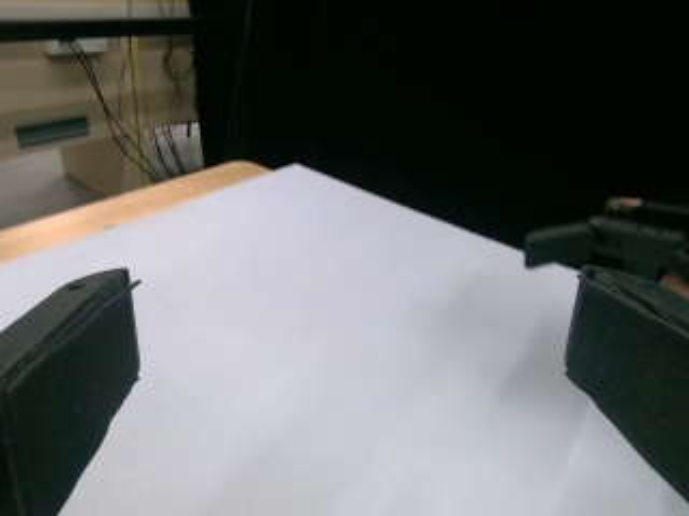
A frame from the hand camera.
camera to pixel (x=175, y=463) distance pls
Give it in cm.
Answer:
23.8
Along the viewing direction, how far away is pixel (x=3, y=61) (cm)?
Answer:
113.3
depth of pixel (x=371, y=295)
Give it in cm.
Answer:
39.1
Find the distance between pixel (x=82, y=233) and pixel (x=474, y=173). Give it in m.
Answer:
0.847
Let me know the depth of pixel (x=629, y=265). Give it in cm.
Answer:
29.1
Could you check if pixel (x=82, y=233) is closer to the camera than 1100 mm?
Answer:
yes
